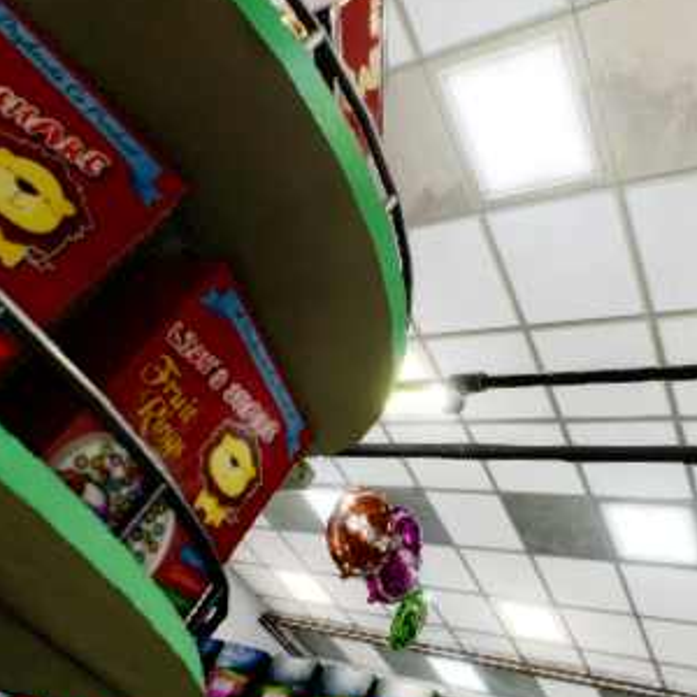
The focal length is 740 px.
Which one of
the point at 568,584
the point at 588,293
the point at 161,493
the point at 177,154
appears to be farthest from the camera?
the point at 568,584

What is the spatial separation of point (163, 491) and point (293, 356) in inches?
21.5

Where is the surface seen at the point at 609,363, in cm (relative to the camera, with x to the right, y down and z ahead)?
(181, 12, 502)

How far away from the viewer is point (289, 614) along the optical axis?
11112 millimetres

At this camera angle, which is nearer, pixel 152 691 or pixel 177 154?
pixel 152 691

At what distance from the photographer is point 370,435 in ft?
22.8

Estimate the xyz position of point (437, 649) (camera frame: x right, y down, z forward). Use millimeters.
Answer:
(1147, 3913, 9033)

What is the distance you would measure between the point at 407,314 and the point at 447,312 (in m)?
4.22

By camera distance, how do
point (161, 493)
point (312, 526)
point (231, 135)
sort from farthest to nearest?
1. point (312, 526)
2. point (231, 135)
3. point (161, 493)

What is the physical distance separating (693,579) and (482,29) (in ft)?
15.3

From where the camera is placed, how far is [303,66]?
1.00 m

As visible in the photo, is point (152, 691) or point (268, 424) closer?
point (152, 691)

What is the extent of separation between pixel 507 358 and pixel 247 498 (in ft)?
15.0

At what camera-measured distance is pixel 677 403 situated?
4.93 meters

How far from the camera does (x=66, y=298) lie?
33.5 inches

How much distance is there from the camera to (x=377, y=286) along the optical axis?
113cm

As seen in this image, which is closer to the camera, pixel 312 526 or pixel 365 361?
pixel 365 361

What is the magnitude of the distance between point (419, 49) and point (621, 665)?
6.50 metres

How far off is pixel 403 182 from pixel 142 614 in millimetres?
4485

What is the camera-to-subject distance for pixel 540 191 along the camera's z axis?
4524mm

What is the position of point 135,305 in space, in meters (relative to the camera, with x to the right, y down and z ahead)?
(-0.27, -0.04, 1.03)

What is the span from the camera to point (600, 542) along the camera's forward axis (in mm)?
6299

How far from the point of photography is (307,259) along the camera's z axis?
3.82 feet
